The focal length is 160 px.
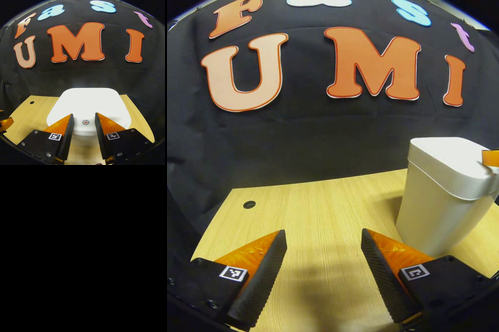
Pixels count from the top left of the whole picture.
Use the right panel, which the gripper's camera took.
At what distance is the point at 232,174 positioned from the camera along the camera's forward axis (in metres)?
0.571

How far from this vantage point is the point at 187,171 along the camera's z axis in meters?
0.417

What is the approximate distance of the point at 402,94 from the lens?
49.9 centimetres

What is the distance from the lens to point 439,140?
0.340m

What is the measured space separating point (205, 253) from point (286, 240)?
0.940 feet

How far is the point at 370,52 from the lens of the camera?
39.3 centimetres

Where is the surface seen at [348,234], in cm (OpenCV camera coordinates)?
(4.6, 22.5, 42.2)

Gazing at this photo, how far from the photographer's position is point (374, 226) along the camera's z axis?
1.454 ft

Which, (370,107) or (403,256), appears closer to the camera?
(403,256)

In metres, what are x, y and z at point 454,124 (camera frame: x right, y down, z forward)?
(0.600, -0.227, 0.585)

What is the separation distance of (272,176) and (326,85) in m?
0.447

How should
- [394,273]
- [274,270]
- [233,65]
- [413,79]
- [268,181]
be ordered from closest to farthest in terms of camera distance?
[394,273], [274,270], [233,65], [413,79], [268,181]

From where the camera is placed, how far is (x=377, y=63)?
0.419 metres

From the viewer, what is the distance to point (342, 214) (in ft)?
1.641

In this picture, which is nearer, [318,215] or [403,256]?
[403,256]

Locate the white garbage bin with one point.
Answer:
(440,201)

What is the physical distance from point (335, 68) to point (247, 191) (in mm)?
647

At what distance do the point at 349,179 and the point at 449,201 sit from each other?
1.577ft

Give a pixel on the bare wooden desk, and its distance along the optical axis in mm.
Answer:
(322, 216), 493 mm
